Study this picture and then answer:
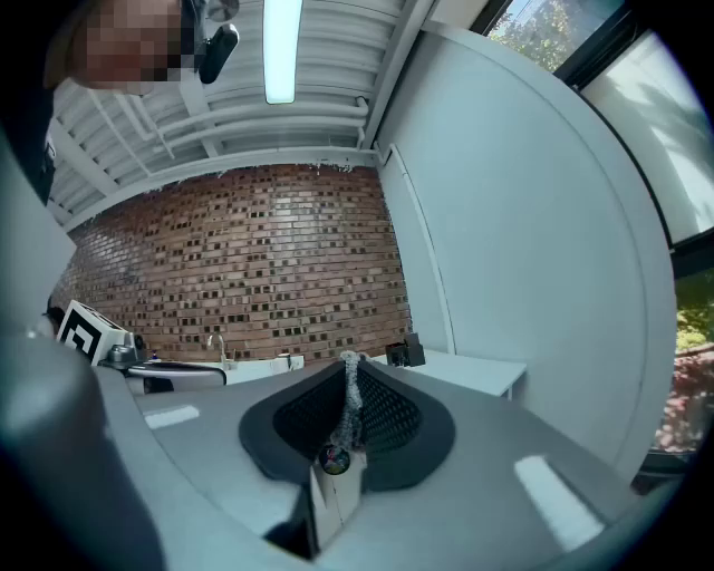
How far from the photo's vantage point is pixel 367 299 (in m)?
1.177

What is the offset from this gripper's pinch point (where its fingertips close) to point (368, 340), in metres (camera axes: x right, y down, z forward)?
(0.090, 0.355, 1.013)

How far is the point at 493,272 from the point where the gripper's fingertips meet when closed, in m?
0.757

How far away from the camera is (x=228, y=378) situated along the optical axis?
713 millimetres

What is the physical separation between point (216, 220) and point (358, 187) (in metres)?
1.177

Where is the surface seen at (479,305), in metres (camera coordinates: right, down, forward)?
(0.558, 0.107, 0.666)

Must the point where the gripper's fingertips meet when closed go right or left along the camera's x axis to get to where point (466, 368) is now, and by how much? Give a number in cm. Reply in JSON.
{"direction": "right", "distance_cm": 46.7}

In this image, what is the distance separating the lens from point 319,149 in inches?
47.54

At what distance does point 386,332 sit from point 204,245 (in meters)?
1.466

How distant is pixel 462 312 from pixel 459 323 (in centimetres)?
6.7

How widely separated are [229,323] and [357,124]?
1812mm

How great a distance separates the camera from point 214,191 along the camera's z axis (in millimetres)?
1046

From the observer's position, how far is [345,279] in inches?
45.98

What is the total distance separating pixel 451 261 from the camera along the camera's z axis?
32.04 inches

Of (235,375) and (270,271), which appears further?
(270,271)

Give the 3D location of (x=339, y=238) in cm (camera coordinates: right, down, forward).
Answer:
(-12.5, -32.2, 121.8)

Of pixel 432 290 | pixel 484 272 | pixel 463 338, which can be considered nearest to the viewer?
pixel 484 272

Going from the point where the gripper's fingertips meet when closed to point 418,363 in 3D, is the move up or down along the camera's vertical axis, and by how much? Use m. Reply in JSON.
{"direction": "down", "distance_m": 0.349}

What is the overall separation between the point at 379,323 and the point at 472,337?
0.609 metres

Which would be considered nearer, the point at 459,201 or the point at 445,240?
the point at 459,201

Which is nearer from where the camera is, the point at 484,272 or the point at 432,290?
the point at 484,272

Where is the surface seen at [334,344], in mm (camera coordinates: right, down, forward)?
(-148, 412, 1063)

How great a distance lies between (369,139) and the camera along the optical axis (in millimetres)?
1325

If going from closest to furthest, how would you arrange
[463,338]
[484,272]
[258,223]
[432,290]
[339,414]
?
[339,414], [484,272], [463,338], [432,290], [258,223]

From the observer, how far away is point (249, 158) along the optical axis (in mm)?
1122

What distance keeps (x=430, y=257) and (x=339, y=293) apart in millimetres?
625

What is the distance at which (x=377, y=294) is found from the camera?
47.29 inches
